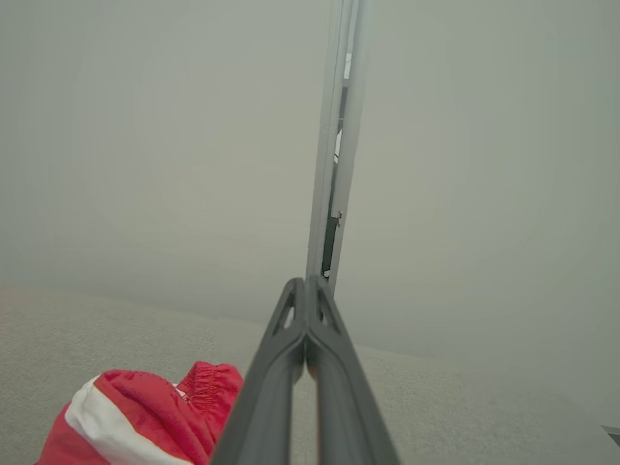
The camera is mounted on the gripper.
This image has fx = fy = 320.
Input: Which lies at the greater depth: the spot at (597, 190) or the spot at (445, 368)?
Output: The spot at (597, 190)
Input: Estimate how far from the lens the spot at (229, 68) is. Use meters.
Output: ~0.588m
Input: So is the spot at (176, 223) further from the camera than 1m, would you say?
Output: No
